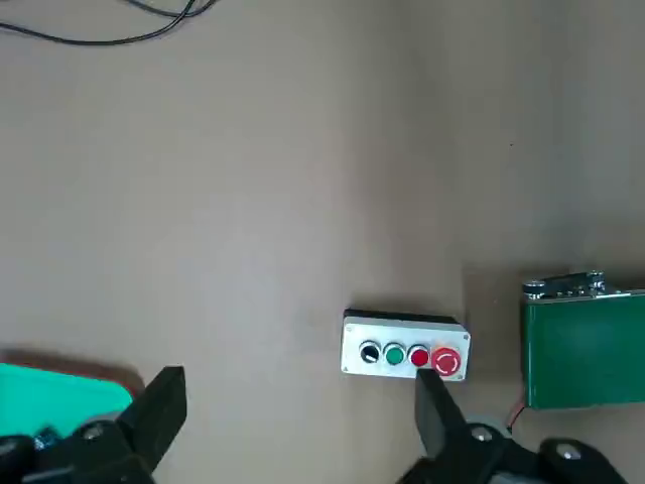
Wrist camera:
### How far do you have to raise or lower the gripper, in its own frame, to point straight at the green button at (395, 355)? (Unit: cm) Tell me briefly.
You'd move 13.8 centimeters down.

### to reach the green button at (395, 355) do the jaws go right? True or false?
True

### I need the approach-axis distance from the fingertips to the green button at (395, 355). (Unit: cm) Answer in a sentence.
The approach-axis offset between the TCP and the green button at (395, 355) is 35.0 centimeters.

